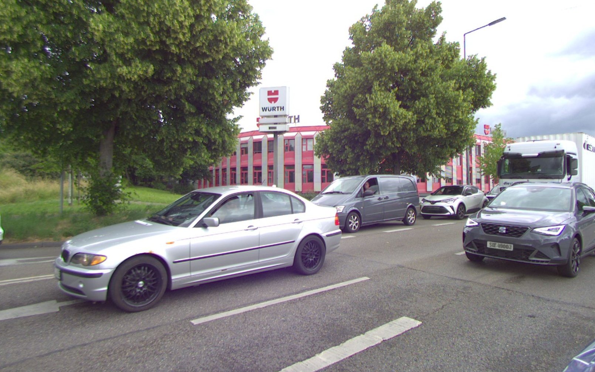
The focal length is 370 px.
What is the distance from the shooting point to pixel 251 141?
43210 mm

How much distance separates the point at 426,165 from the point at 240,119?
1206 centimetres

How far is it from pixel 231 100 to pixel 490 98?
45.6 ft

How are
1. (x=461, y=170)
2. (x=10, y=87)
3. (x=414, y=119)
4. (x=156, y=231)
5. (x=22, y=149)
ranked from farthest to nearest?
(x=461, y=170) > (x=414, y=119) > (x=22, y=149) > (x=10, y=87) > (x=156, y=231)

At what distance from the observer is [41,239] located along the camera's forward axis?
969 centimetres

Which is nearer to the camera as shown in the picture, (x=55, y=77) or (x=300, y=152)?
(x=55, y=77)

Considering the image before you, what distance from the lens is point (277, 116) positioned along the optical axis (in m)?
26.8

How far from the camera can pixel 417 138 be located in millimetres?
18664

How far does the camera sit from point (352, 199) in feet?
37.9

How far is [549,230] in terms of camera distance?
6072 mm

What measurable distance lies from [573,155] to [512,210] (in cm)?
1209

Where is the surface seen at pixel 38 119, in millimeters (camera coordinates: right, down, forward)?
(-8705, -2151, 12100)

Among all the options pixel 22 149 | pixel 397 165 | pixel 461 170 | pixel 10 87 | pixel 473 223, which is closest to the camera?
pixel 473 223

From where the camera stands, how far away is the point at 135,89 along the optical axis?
9096 millimetres

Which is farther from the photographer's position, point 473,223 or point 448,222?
point 448,222

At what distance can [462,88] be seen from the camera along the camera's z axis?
1964cm

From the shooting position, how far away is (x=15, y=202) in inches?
756

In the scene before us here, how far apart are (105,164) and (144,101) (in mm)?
3054

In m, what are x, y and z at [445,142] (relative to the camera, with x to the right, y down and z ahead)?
(8.76, -2.50, 21.81)

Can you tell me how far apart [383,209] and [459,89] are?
784cm

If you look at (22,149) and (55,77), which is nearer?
(55,77)

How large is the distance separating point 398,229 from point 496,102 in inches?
467

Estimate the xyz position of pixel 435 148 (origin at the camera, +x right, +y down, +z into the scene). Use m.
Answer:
(8.01, -2.09, 21.38)
